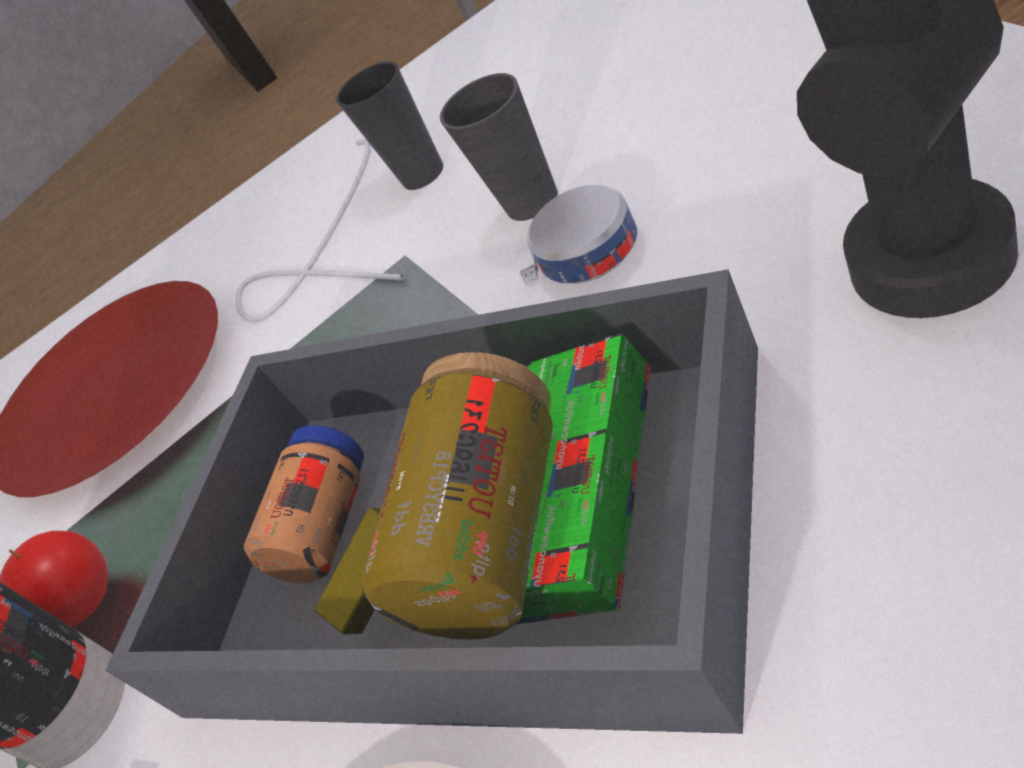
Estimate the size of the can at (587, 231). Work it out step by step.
Physical size: about 8.2 cm
Edges: (534, 258), (629, 211)
Apparent size = sqrt((629 - 534)^2 + (258 - 211)^2) = 106 px
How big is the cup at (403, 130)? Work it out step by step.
Physical size: about 12.3 cm
Edges: (358, 72), (438, 175)
Apparent size = sqrt((438 - 358)^2 + (175 - 72)^2) = 130 px
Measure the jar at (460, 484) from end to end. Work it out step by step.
Physical size: about 15.9 cm
Edges: (435, 635), (482, 353)
Apparent size = sqrt((482 - 435)^2 + (635 - 353)^2) = 286 px
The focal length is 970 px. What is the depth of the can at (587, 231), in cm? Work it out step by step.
Depth = focal length * physical size / apparent size = 970 * 8.2 / 106 = 75.0 cm
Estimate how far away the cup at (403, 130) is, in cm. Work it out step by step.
Depth = focal length * physical size / apparent size = 970 * 12.3 / 130 = 91.8 cm
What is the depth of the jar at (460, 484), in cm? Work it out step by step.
Depth = focal length * physical size / apparent size = 970 * 15.9 / 286 = 53.9 cm
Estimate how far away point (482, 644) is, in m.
0.585
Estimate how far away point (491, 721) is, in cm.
54.4
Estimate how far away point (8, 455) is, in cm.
94.2
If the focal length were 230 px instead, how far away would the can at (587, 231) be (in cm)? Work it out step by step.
Depth = focal length * physical size / apparent size = 230 * 8.2 / 106 = 17.8 cm
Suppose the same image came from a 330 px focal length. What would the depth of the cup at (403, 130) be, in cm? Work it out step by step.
Depth = focal length * physical size / apparent size = 330 * 12.3 / 130 = 31.2 cm
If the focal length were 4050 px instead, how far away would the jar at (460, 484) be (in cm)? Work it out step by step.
Depth = focal length * physical size / apparent size = 4050 * 15.9 / 286 = 225.2 cm
